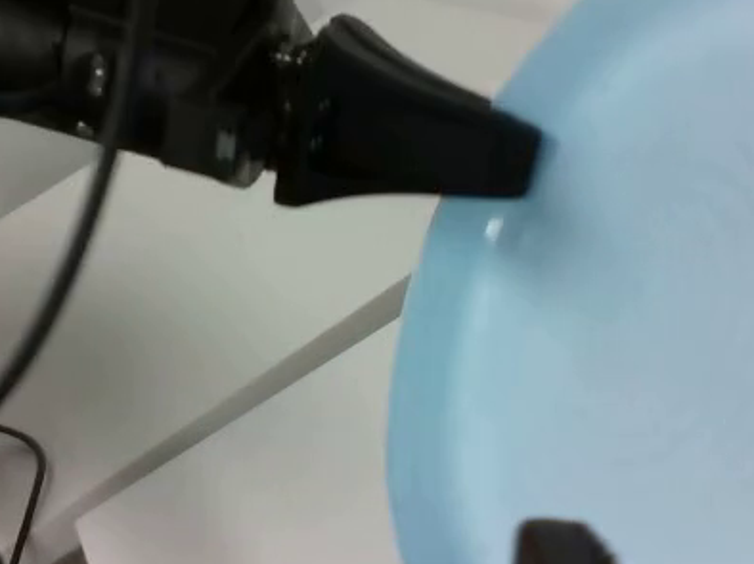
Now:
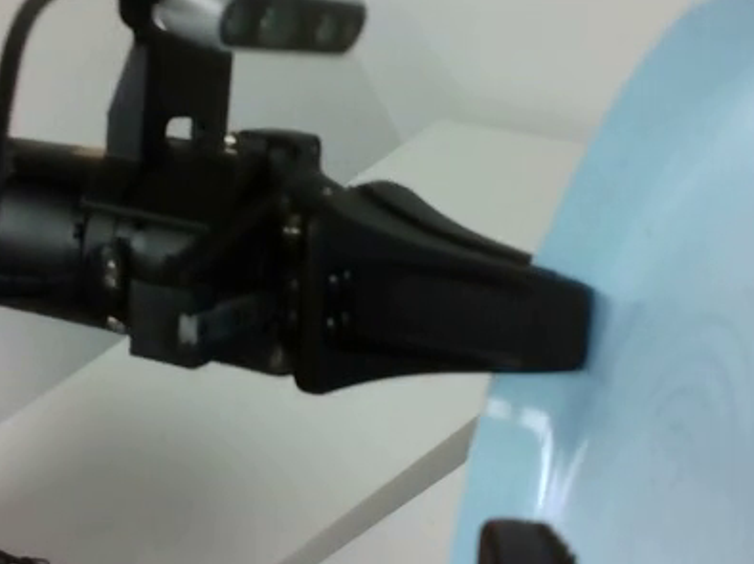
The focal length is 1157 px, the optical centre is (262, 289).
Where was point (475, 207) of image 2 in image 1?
hidden
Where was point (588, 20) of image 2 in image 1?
out of view
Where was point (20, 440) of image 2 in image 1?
out of view
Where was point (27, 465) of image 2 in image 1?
out of view
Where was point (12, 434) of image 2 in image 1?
out of view
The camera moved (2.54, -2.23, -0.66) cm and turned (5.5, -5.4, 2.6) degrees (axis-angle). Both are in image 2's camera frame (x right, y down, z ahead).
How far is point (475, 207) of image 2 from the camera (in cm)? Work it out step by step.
Same point in image 1: hidden, so can't triangulate
Depth ≈ 102.8 cm
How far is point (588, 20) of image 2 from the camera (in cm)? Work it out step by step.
Same point in image 1: out of view, so can't triangulate
Depth ≈ 84.8 cm
